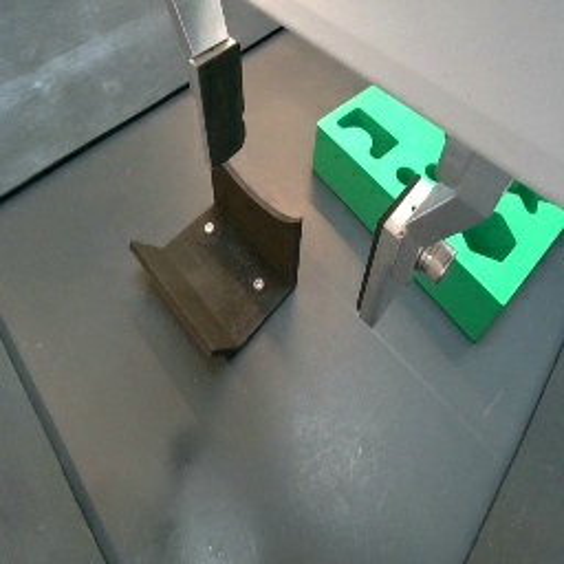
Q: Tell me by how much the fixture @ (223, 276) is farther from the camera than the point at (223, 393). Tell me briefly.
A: Something like 4.4 centimeters.
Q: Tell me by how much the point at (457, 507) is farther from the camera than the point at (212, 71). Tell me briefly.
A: Something like 11.4 centimeters.
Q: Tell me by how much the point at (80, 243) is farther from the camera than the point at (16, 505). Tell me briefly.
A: Something like 13.9 centimeters.
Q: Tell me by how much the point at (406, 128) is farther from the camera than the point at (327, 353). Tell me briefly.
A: Something like 6.7 centimeters.
